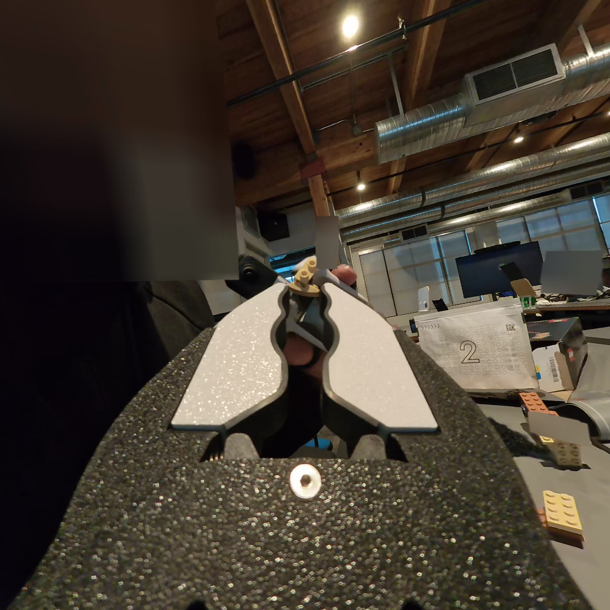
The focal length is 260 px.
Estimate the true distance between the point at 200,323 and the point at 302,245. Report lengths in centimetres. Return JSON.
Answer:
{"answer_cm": 470.8}
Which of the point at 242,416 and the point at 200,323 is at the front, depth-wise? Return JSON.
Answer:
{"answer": "point at 242,416"}
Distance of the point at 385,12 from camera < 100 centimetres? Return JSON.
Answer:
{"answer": false}
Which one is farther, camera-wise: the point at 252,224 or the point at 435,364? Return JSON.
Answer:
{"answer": "point at 252,224"}
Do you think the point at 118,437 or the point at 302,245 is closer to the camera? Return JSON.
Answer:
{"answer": "point at 118,437"}
